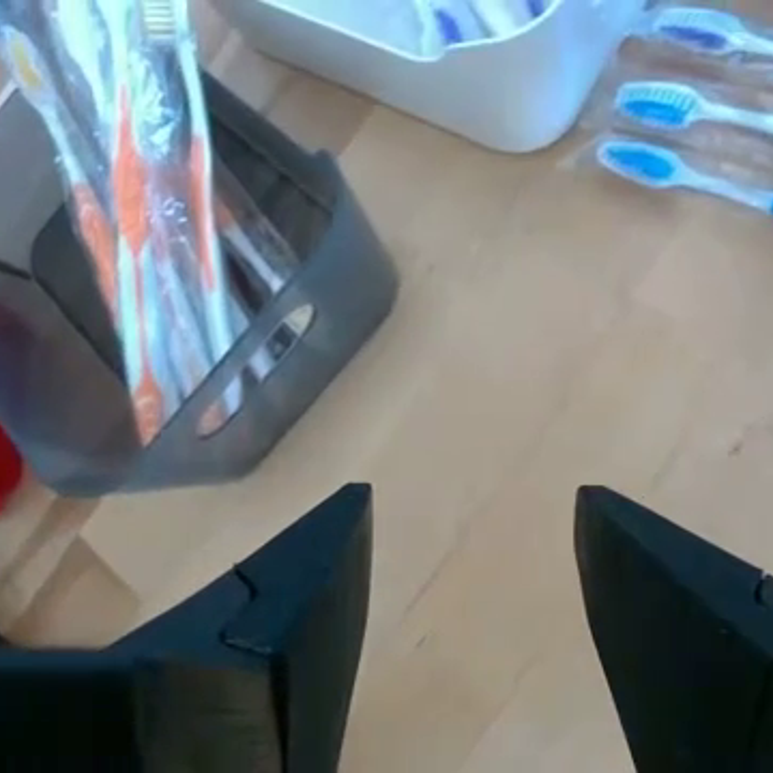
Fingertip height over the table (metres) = 0.150
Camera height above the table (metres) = 0.259
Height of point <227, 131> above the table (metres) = 0.043
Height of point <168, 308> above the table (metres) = 0.049
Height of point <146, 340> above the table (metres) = 0.049
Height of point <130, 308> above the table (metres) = 0.054
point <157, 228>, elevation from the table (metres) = 0.058
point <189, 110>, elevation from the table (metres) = 0.058
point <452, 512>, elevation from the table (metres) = 0.000
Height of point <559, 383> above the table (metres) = 0.000
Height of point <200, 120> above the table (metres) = 0.055
